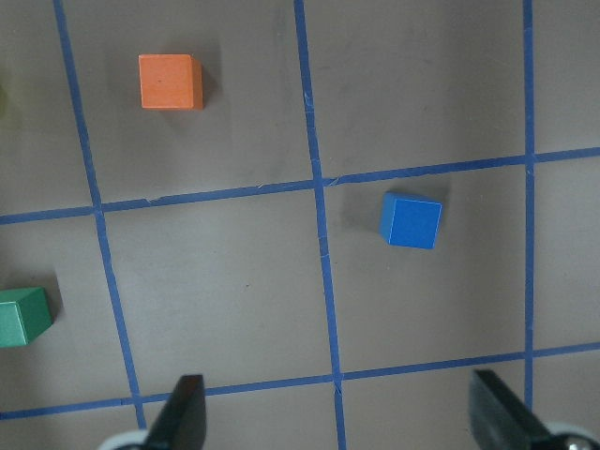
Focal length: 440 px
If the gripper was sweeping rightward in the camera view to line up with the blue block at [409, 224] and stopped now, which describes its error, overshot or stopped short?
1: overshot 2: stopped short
2: stopped short
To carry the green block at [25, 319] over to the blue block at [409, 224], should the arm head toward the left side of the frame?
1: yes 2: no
2: no
